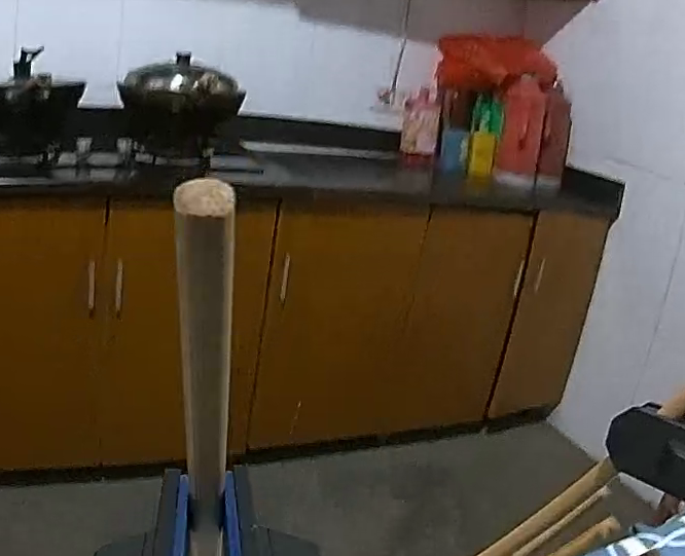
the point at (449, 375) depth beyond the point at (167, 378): 0.4m
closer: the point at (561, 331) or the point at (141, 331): the point at (141, 331)
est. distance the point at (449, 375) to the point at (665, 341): 0.7m
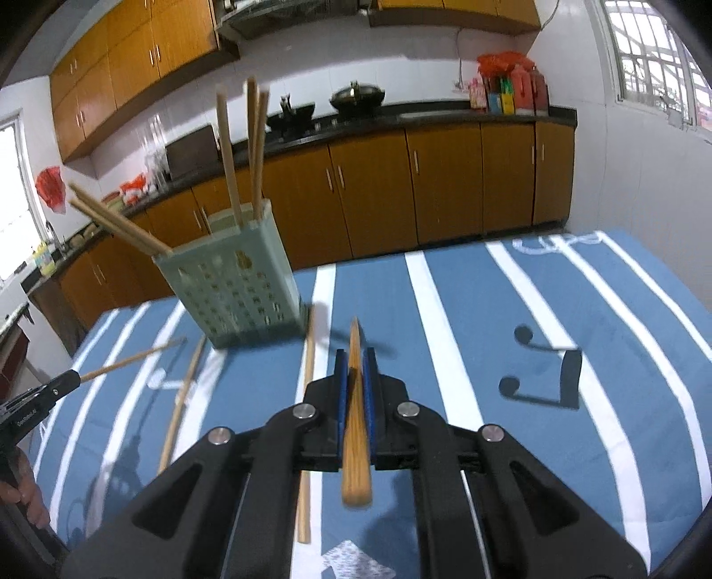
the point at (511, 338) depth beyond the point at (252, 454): 0.2m
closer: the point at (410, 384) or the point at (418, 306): the point at (410, 384)
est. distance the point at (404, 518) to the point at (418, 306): 0.2m
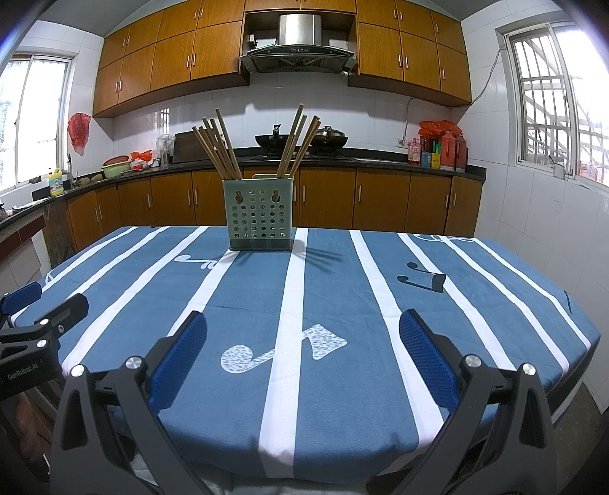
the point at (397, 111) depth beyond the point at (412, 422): 1.7m
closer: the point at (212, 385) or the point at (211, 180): the point at (212, 385)
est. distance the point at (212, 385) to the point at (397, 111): 2.4m
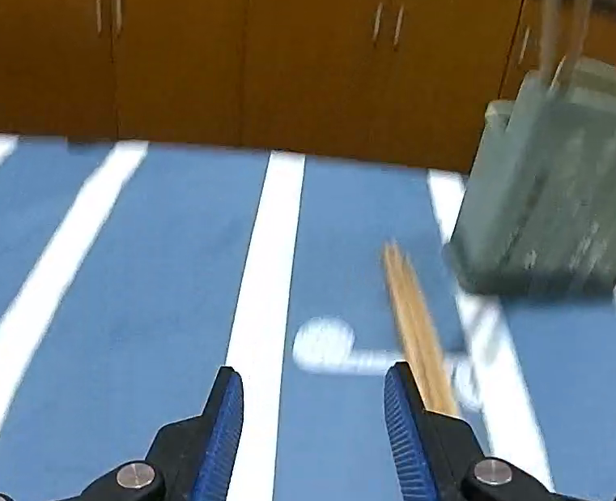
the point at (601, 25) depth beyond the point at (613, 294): 0.9m
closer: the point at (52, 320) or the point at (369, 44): the point at (52, 320)
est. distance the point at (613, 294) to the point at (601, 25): 1.3m
